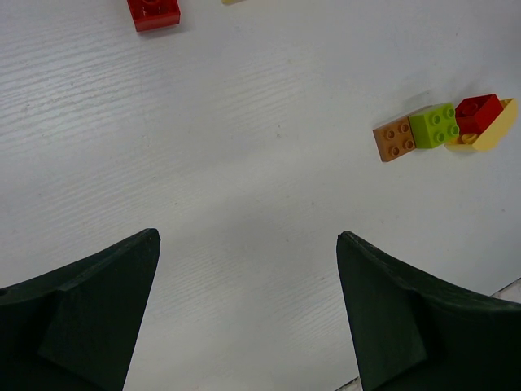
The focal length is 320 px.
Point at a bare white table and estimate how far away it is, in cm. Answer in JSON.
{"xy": [244, 204], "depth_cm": 26.7}
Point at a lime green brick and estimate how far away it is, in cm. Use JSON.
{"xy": [434, 125], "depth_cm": 27.4}
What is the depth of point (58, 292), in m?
0.076
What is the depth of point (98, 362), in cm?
9.5
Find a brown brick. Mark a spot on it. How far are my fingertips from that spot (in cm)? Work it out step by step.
Where the fingertips would meet: pixel (245, 236), depth ≈ 14.9 cm
Brown brick: pixel (395, 140), depth ≈ 29.0 cm
Ahead = object depth − fingertip depth = 29.0 − 14.9 = 14.1 cm
Right of the fingertips ≈ 13.2 cm
Down from the fingertips ≈ -7.2 cm
Distance = √(ahead² + right² + down²) = √(14.1² + 13.2² + (-7.2)²) = 20.6 cm
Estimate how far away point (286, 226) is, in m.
0.280
